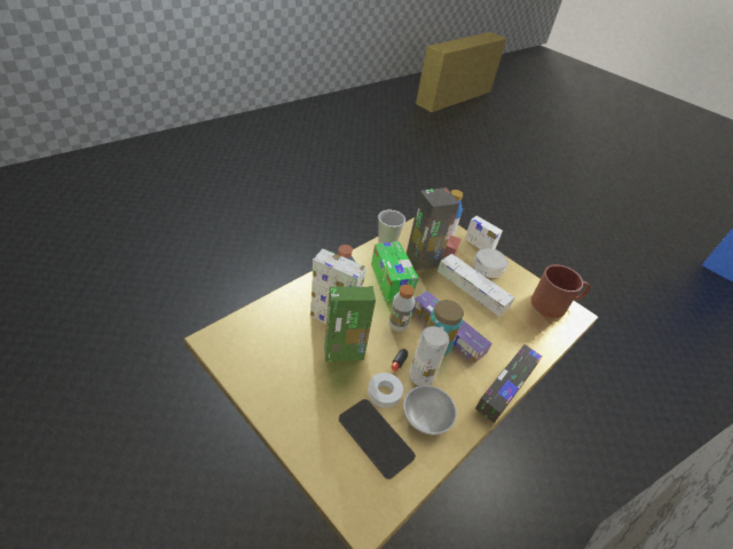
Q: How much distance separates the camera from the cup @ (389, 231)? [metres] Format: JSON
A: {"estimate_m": 1.20}
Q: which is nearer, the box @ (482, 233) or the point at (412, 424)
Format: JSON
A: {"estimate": "point at (412, 424)"}
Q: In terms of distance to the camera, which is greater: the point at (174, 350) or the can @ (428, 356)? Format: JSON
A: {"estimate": "point at (174, 350)"}
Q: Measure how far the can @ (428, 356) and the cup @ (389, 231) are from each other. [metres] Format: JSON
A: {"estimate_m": 0.42}
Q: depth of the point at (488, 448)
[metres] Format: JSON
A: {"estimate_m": 1.61}
